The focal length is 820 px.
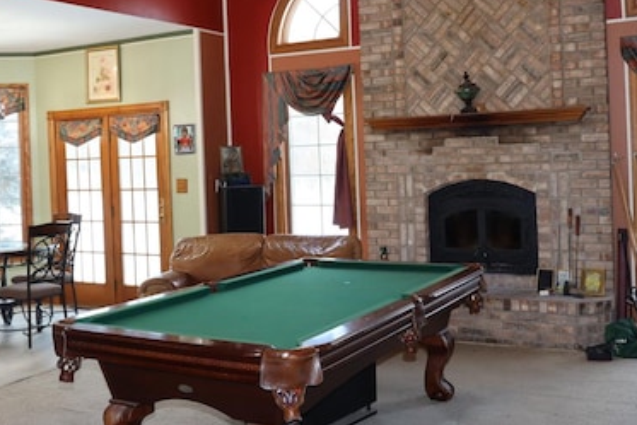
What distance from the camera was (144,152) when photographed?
27.7 ft

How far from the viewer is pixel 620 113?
650 cm

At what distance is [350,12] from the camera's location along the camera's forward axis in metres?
7.44

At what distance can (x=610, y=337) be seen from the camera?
20.5 ft

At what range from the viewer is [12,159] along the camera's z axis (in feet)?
29.6

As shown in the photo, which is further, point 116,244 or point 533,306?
point 116,244

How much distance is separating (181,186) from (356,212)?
1.83 meters

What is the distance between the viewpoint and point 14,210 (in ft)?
29.7

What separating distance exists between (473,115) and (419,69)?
2.43 ft

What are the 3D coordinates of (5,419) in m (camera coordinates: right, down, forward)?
(-1.92, 1.27, 5.05)

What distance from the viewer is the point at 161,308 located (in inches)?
155

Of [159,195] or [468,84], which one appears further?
[159,195]

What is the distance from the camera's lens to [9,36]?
25.6 feet

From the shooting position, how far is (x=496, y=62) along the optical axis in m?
6.80

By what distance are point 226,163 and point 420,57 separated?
2.09 meters

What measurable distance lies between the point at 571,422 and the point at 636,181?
2493 mm

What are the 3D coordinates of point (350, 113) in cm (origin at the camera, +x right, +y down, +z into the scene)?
(30, -91, 753)

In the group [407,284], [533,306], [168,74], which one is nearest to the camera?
[407,284]

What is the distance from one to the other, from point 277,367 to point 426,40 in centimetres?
474

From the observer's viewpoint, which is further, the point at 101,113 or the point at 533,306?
the point at 101,113

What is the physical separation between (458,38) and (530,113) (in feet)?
3.16

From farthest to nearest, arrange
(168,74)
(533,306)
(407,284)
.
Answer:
(168,74) > (533,306) > (407,284)

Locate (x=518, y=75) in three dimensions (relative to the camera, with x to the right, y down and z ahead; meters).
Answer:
(1.63, -1.12, 6.73)
